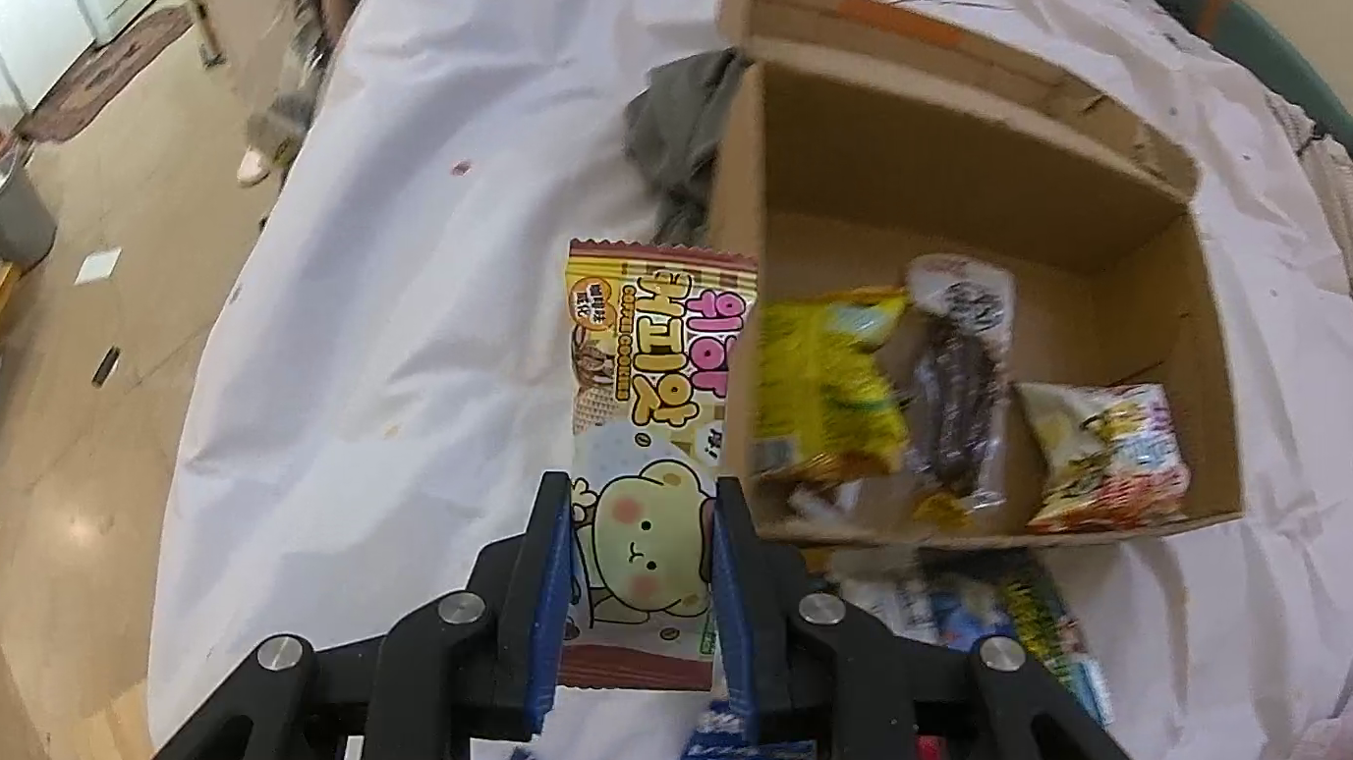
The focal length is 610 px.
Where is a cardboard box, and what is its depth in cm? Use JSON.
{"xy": [887, 135], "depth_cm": 25.3}
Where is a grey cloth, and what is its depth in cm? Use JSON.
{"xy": [680, 117], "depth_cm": 34.0}
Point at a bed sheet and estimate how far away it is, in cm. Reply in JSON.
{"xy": [379, 417], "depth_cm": 27.5}
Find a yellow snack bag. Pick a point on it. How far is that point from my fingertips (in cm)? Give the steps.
Where the fingertips would meet: pixel (636, 498), depth ≈ 13.1 cm
Yellow snack bag: pixel (827, 426), depth ≈ 24.3 cm
Ahead = object depth − fingertip depth = 24.3 − 13.1 = 11.2 cm
Right of the fingertips ≈ 8.0 cm
Down from the fingertips ≈ 0.1 cm
Straight-line distance = √(ahead² + right² + down²) = √(11.2² + 8.0² + 0.1²) = 13.8 cm
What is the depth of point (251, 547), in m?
0.231
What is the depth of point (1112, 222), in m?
0.272
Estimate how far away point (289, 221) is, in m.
0.296
